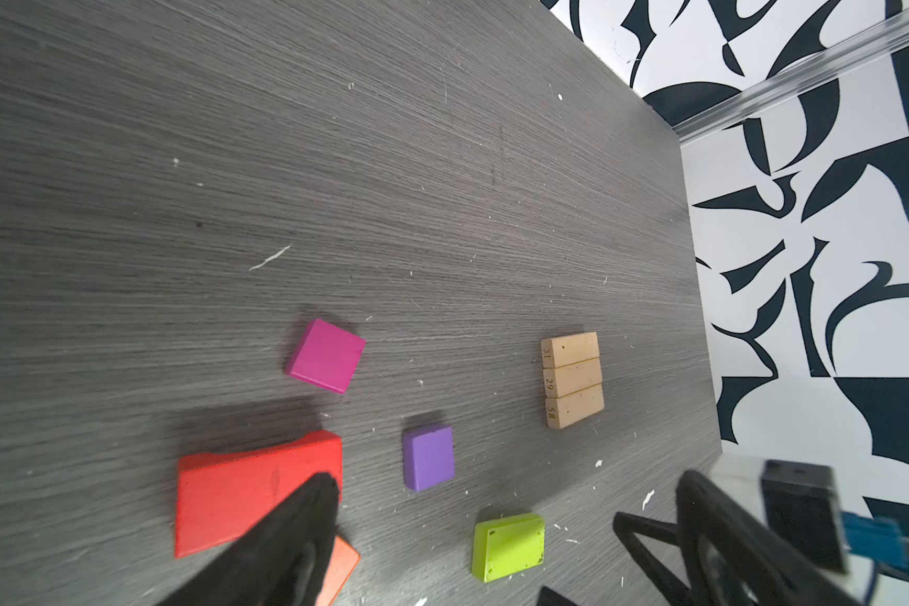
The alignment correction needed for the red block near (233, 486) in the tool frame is 11 cm left and 4 cm down.
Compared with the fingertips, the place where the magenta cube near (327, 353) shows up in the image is higher.
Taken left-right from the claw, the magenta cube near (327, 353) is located 9 cm left.
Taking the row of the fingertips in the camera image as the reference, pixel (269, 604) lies below it.
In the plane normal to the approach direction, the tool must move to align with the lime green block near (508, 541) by 1 cm right and 18 cm down.
